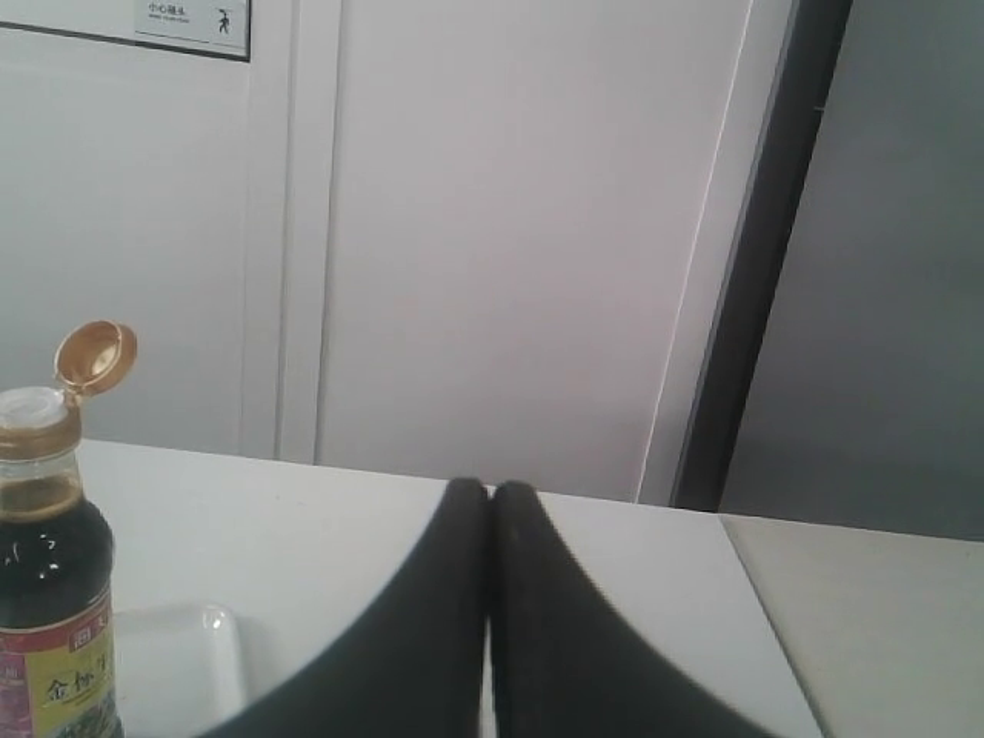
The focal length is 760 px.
For the tool to point directly at the bottle at x=54, y=609, does it move up or down in the camera picture? Answer: down
Depth of the bottle at x=54, y=609 from the viewer? Measure in m. Roughly is fine. Answer: about 0.36 m
How far apart sideways are the gripper tips and the bottle at x=54, y=609, and in what direction? Measure in m. Roughly is fine. Answer: left: 0.20 m
